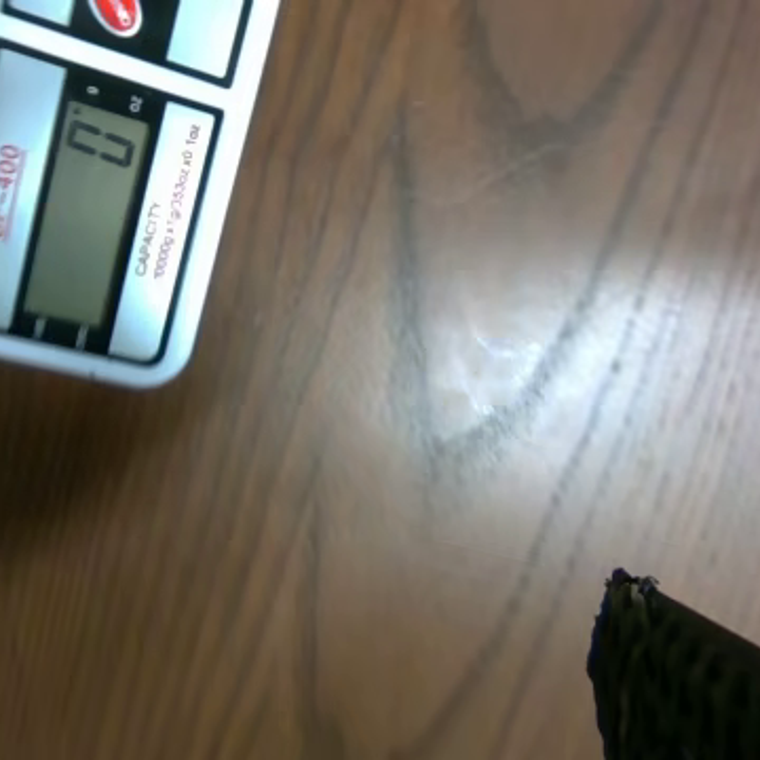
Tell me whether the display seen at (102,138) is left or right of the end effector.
left
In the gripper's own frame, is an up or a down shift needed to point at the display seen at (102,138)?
up
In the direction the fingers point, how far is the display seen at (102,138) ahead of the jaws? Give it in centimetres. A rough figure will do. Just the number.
11
